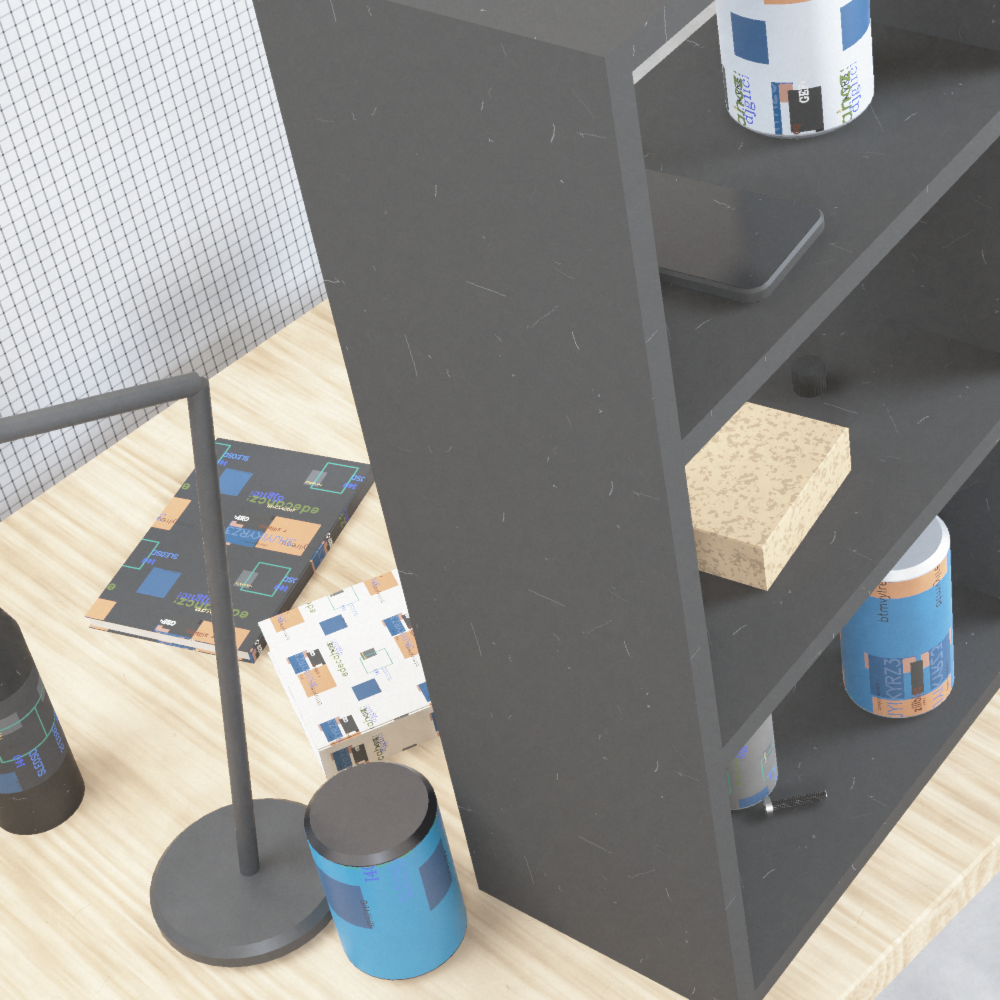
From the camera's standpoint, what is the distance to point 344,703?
141.2 cm

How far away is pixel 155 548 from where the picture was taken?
157.7cm

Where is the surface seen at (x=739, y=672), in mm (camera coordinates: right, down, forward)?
(119, 86, 1131)

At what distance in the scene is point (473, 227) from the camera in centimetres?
93.9

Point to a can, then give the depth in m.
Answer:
(904, 634), 1.300 m

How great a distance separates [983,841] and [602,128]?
0.60 metres

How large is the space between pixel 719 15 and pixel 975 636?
1.538ft

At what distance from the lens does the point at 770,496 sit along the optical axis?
3.861 feet

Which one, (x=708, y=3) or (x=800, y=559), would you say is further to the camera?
(x=800, y=559)

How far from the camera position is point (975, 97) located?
44.26 inches

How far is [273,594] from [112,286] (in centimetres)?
34.8

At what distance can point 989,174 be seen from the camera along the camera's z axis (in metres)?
1.21

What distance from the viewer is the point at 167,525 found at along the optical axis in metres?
1.59

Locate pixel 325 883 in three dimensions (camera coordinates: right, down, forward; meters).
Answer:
(-0.096, 0.211, 1.246)

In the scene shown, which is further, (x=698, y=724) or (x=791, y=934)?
(x=791, y=934)

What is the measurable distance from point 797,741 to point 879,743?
48mm

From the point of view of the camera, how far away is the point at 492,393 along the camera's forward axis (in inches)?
39.54

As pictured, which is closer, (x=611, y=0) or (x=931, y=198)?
(x=611, y=0)
